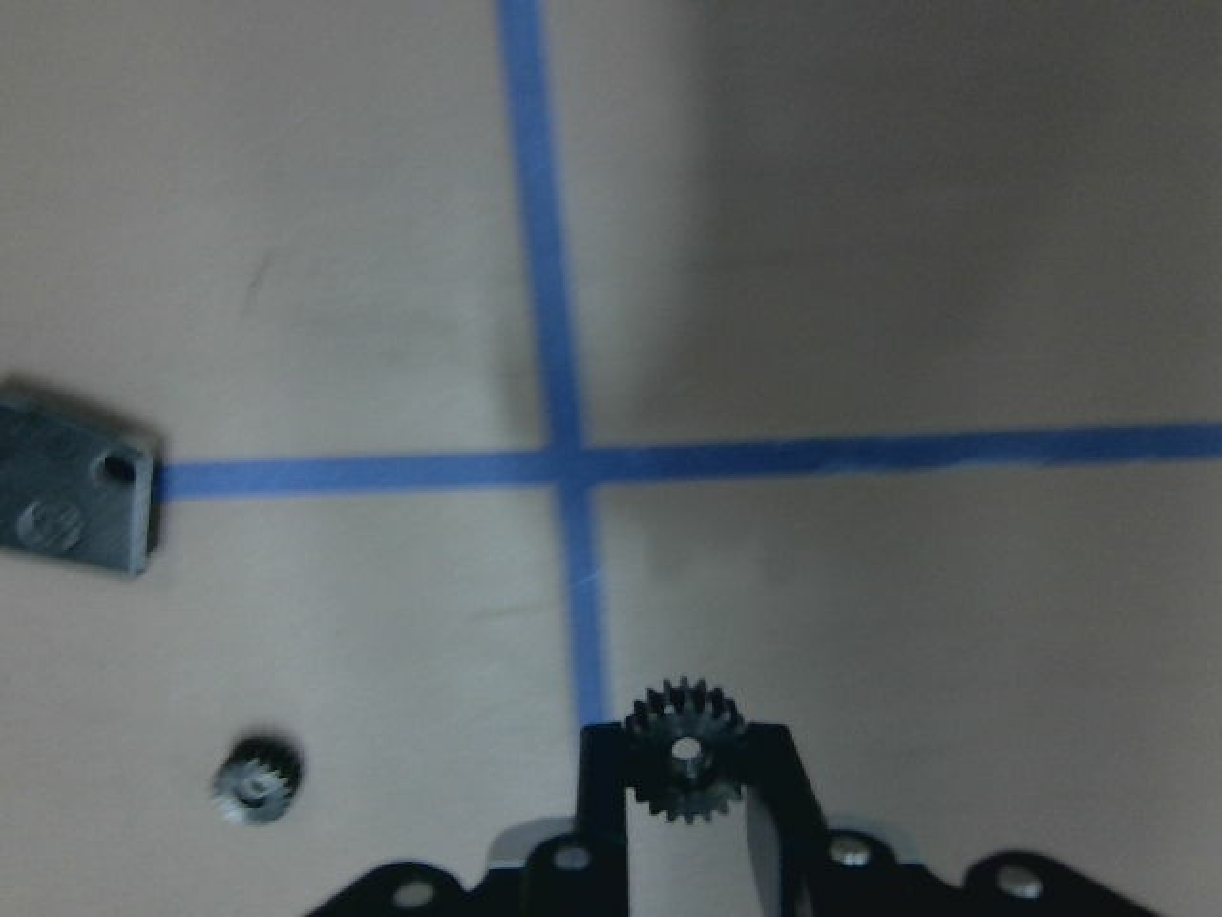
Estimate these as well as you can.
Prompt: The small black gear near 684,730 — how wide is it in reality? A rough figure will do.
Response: 2 cm wide.

